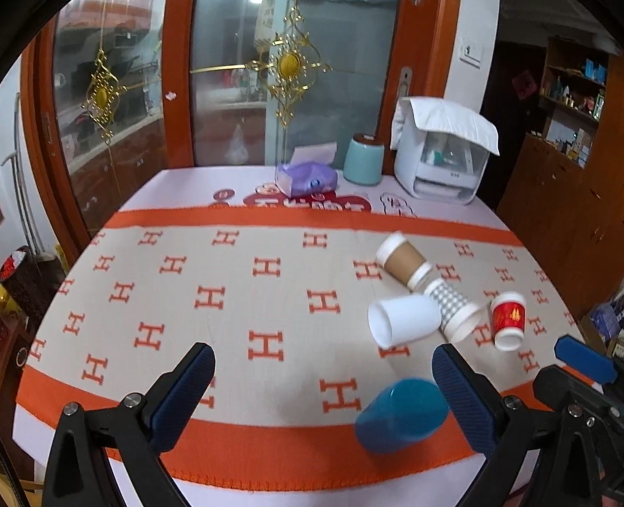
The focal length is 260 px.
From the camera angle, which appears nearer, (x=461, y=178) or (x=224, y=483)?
(x=224, y=483)

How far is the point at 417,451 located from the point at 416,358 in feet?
0.431

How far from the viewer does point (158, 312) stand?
33.4 cm

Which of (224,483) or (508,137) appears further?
(508,137)

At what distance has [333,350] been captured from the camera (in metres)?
0.318

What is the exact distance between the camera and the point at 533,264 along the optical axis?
0.520m

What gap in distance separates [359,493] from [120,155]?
6.449 feet

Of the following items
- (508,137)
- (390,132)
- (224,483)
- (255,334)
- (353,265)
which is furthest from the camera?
(508,137)

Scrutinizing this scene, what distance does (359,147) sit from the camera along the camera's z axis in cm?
65.2

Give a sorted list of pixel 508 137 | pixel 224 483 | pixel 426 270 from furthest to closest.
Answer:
pixel 508 137
pixel 426 270
pixel 224 483

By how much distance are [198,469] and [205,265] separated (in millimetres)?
319

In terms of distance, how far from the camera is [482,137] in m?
0.552

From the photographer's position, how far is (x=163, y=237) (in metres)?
0.468

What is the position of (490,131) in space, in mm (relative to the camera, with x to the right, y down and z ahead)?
(505, -365, 555)

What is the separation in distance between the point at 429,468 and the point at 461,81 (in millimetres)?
962

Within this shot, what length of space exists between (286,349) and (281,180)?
44.3cm

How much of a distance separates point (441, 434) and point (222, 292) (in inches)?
14.35

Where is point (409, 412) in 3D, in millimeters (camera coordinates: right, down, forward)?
(79, 128, 171)

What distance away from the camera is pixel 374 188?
71.2 centimetres

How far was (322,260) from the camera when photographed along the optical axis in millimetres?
453

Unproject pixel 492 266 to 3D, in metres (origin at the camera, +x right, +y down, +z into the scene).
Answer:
(0.415, 0.022, 0.491)

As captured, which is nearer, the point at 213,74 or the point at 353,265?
the point at 353,265

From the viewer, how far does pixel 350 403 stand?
263mm
